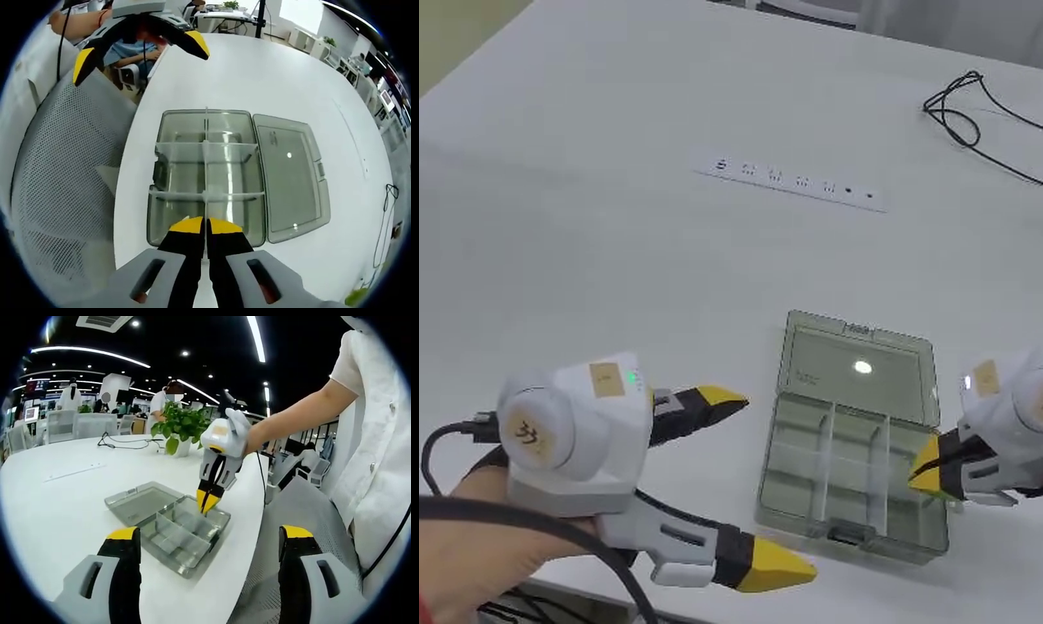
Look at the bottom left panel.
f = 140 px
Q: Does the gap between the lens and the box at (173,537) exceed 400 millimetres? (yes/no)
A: No.
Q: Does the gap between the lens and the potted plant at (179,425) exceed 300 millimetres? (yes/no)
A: Yes.
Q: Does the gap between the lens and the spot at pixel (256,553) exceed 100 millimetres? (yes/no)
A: Yes.
